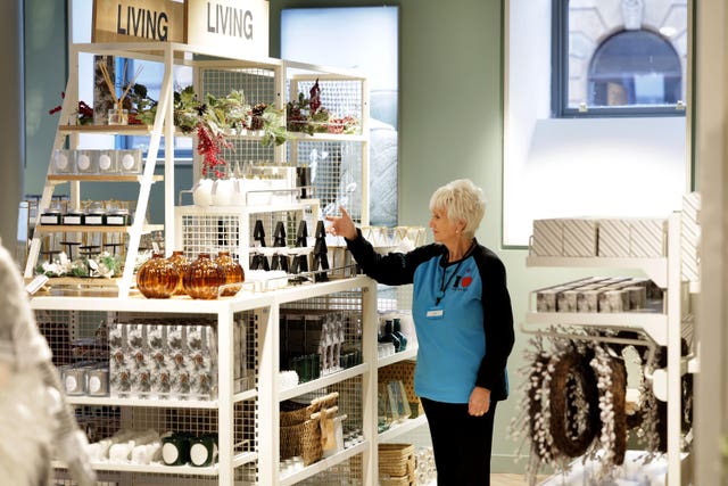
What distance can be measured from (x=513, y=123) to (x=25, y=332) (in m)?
5.02

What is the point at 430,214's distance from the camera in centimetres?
741

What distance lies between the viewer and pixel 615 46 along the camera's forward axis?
24.6 feet

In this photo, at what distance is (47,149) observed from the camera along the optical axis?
26.9 feet

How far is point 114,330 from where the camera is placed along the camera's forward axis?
473 centimetres

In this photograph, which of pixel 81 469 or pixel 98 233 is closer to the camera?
pixel 81 469

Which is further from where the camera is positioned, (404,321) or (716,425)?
(404,321)

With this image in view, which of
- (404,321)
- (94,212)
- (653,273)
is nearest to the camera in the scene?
(653,273)

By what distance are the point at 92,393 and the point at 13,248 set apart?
314cm

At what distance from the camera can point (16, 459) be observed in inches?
103

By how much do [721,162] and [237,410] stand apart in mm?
2882

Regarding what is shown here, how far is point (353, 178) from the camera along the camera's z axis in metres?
7.54

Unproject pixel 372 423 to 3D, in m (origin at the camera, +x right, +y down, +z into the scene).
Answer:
(0.04, 0.88, 5.85)

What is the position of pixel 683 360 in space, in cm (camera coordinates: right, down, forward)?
(108, 40, 411)

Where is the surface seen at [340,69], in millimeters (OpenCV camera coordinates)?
(-121, -895, 6258)

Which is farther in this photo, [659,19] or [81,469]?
[659,19]

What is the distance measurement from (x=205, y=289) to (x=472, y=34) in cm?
333

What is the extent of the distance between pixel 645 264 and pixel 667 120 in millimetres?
3389

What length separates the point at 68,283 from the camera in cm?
493

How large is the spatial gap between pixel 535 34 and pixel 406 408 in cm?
253

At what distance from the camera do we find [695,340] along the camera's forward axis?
418 cm

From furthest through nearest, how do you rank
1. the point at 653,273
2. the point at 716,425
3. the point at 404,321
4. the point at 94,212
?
the point at 404,321, the point at 94,212, the point at 653,273, the point at 716,425

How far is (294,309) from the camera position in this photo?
5.74 metres
